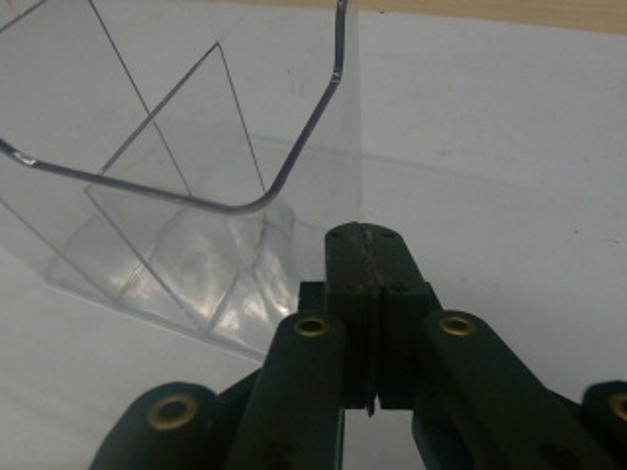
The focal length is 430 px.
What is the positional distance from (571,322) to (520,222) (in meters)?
0.04

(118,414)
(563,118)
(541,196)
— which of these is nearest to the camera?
(118,414)

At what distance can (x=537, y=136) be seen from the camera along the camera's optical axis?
199mm

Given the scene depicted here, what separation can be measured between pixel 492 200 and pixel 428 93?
0.08 m

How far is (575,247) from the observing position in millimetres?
161

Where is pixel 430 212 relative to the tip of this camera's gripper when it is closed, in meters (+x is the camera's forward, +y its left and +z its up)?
(0.068, -0.038, 0.016)

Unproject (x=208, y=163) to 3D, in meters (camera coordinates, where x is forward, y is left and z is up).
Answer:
(0.216, 0.053, 0.036)

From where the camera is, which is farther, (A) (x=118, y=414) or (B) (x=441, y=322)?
(A) (x=118, y=414)

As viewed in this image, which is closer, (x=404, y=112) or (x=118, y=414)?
(x=118, y=414)

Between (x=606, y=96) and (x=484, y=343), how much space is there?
206 millimetres

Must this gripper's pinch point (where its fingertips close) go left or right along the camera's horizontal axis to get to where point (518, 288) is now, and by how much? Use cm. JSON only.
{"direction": "right", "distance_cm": 6.4}

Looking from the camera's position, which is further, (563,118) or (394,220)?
(563,118)

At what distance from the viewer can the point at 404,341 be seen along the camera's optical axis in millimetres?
77

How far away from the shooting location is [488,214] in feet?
0.58

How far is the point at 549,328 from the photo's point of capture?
0.472 feet

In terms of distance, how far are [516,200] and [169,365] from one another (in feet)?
0.50

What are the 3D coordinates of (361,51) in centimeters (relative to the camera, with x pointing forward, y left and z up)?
(26.0, -3.0, 11.2)

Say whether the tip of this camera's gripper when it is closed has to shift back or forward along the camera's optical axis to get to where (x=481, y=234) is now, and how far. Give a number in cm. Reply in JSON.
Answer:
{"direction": "forward", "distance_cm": 5.8}

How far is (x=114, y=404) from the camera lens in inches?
5.79

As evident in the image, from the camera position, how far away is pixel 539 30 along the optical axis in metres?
0.25

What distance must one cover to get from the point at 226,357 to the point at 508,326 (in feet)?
0.33

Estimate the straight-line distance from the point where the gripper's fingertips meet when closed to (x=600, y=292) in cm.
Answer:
10.0

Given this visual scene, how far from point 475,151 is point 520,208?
0.04 meters

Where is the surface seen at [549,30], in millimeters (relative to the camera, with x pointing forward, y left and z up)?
(249, -141, 122)

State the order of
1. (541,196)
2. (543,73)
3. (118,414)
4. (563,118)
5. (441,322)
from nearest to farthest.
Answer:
(441,322) → (118,414) → (541,196) → (563,118) → (543,73)

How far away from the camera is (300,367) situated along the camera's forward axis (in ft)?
0.20

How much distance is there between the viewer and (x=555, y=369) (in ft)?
0.45
